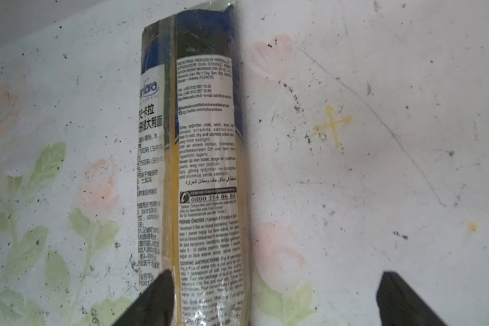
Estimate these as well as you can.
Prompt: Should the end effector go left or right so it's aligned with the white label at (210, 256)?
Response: Left

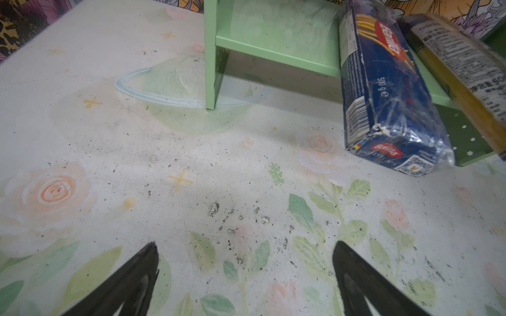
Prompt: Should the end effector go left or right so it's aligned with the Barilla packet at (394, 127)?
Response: Right

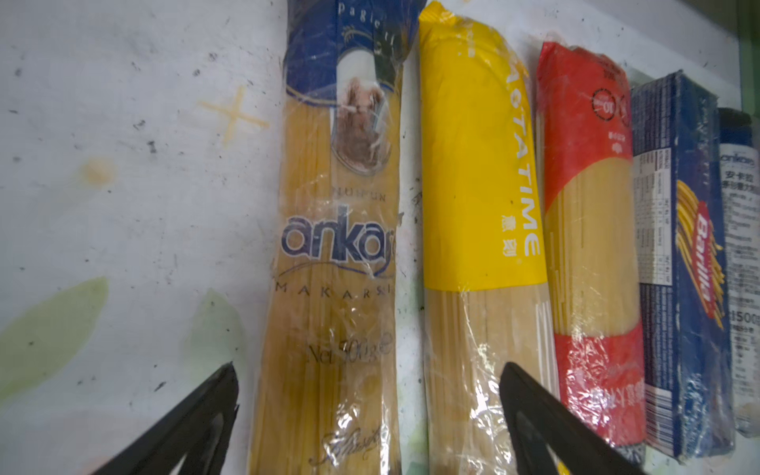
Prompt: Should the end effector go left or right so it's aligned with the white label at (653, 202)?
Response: Right

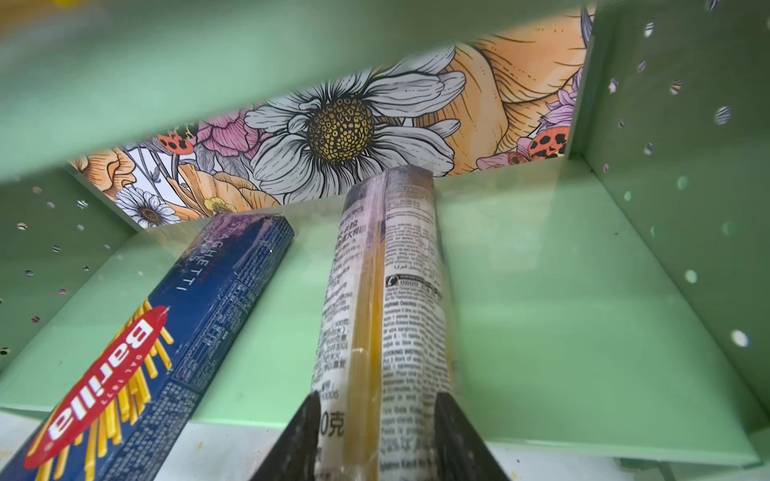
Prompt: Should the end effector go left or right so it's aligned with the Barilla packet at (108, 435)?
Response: Left

